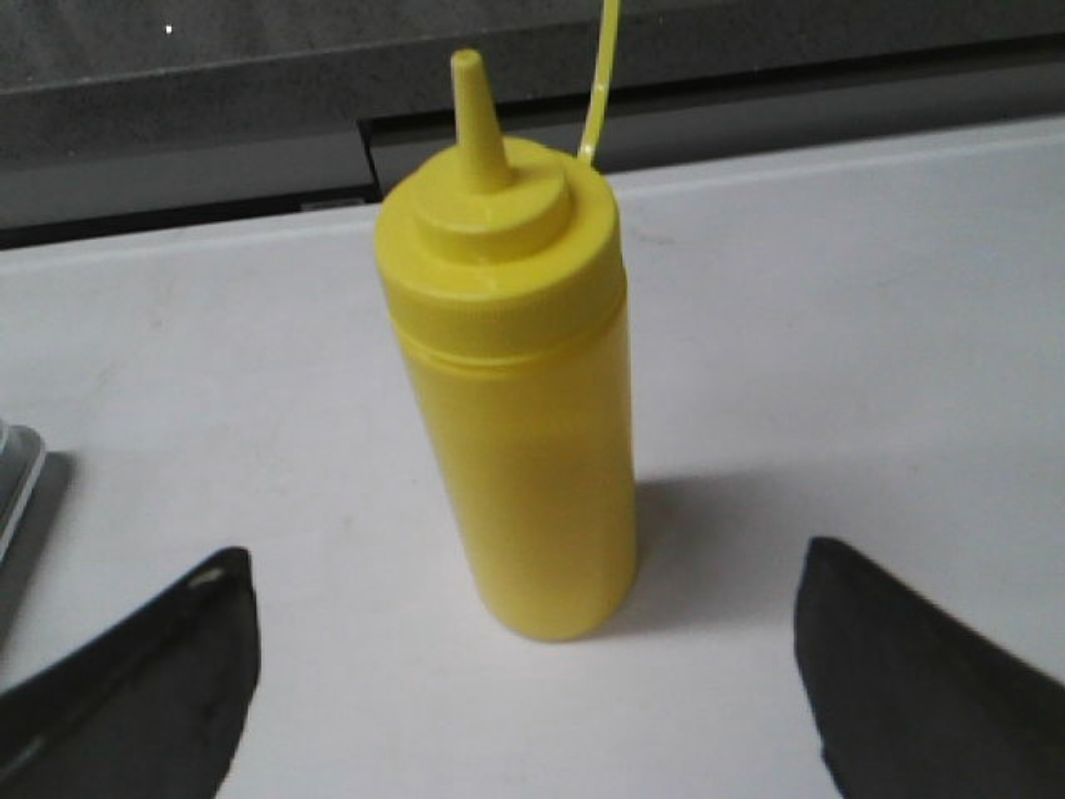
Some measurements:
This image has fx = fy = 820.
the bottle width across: 5.6 cm
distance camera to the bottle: 18.1 cm
